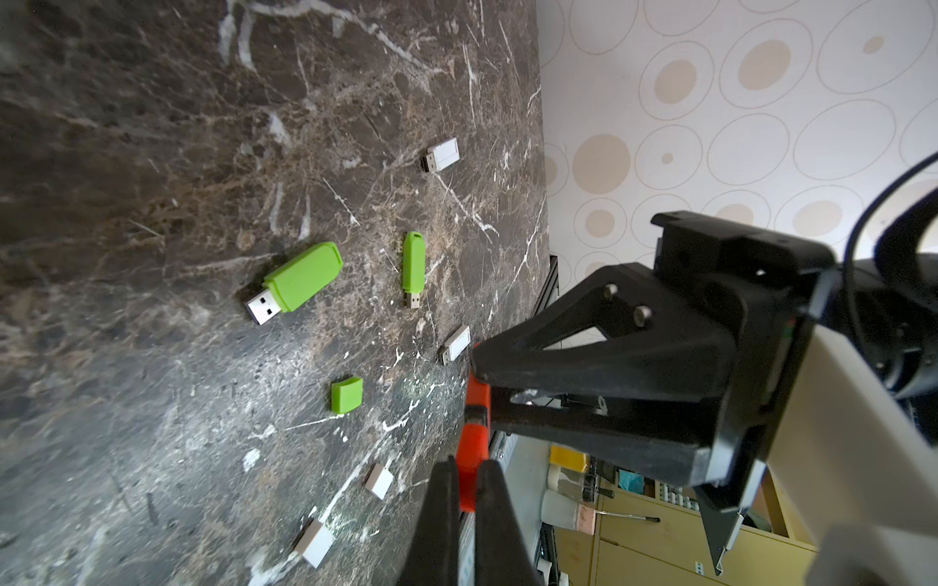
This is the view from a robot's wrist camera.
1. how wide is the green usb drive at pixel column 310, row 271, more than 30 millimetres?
no
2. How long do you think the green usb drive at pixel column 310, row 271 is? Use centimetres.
5.2
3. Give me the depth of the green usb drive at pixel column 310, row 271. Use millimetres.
170
